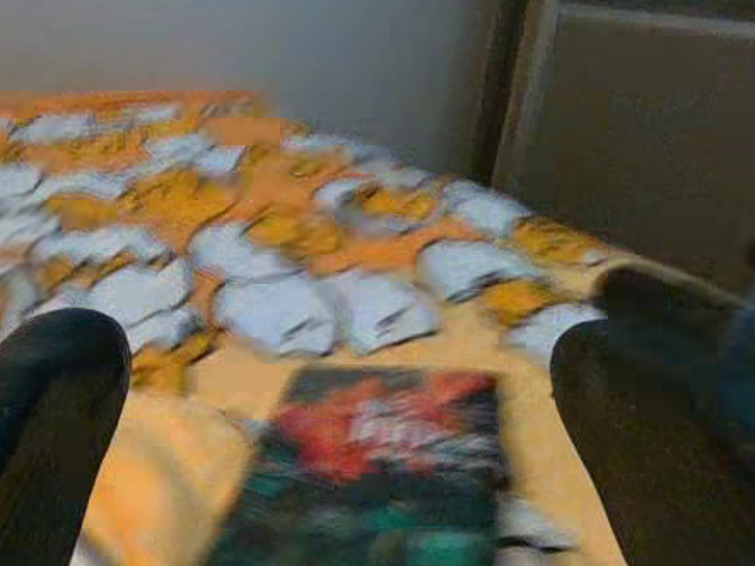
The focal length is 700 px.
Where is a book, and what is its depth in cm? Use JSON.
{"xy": [357, 530], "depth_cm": 34.2}
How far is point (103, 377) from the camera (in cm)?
9.3
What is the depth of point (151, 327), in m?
0.542
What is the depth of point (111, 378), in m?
0.096
